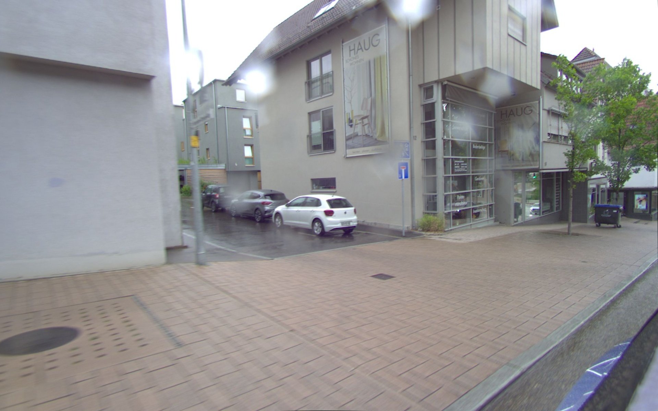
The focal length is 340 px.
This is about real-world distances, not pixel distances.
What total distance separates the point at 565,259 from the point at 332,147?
10810 mm

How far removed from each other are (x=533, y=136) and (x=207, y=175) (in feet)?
90.7

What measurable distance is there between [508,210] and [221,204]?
15.6 m

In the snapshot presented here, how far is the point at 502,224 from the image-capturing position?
54.9ft

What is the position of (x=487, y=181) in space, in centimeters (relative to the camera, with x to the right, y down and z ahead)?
(788, -92, 1642)

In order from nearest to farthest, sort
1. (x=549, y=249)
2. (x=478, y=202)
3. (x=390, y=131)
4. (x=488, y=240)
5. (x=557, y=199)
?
(x=549, y=249), (x=488, y=240), (x=390, y=131), (x=478, y=202), (x=557, y=199)

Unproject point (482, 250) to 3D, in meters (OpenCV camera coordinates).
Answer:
(4.54, 1.35, 9.77)

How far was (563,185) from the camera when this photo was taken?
22.8 metres

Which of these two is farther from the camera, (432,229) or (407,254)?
(432,229)

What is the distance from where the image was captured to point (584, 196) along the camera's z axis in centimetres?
2235

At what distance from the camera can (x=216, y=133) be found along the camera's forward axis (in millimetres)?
35788

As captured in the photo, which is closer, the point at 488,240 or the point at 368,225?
the point at 488,240

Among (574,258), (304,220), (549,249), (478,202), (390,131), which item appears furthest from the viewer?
(478,202)

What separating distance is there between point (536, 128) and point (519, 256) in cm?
1004

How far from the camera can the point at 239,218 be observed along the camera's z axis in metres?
18.0

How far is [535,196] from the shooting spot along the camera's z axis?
21773 mm

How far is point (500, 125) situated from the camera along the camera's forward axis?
17385 mm

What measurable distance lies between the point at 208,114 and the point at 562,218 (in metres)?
25.0

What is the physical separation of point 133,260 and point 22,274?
155 cm

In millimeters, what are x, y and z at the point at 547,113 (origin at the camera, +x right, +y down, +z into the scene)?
(10568, -4000, 16137)

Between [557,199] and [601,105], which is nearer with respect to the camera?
[601,105]

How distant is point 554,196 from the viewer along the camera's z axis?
76.8 ft

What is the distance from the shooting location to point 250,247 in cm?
1005
